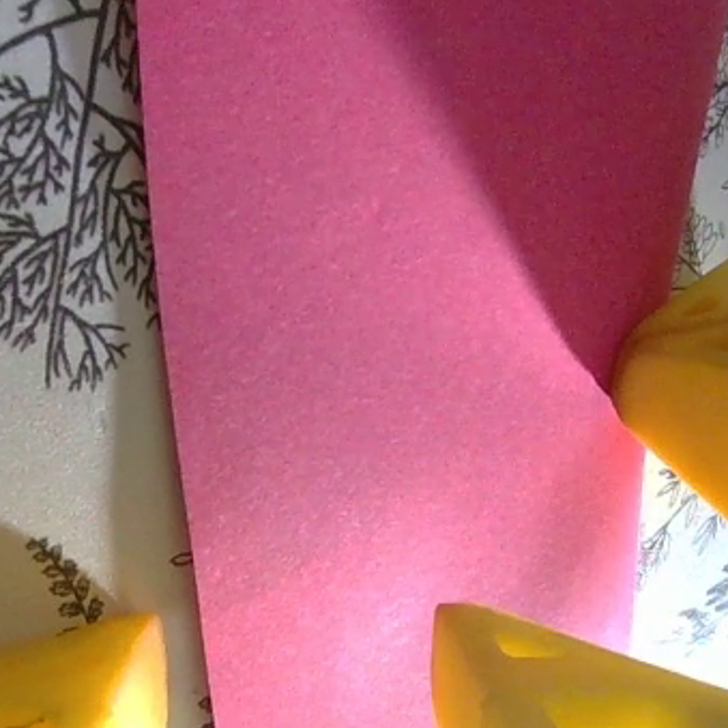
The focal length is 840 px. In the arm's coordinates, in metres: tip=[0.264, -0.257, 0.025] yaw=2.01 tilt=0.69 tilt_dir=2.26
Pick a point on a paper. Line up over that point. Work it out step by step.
Paper: at (432, 44)
Where the gripper would land: (248, 610)
Gap right in the picture ≈ 0.025 m
Gap up in the picture ≈ 0.065 m
Picture right, in the arm's axes = (cos(yaw), sin(yaw)) = (cos(2.01), sin(2.01)) = (-0.425, 0.905)
Picture up, in the arm's axes = (-sin(yaw), cos(yaw)) = (-0.905, -0.425)
Move = gap right · picture right + gap up · picture up = 0.025 · (-0.425, 0.905) + 0.065 · (-0.905, -0.425) = (-0.069, -0.005) m
Goal = tip + move = (0.264, -0.257) + (-0.069, -0.005) = (0.195, -0.262) m
Length of the move = √((-0.069)² + (-0.005)²) = 0.069 m
Lined up before the move (within 0.02 m)? 0.069 ≥ 0.02, so no
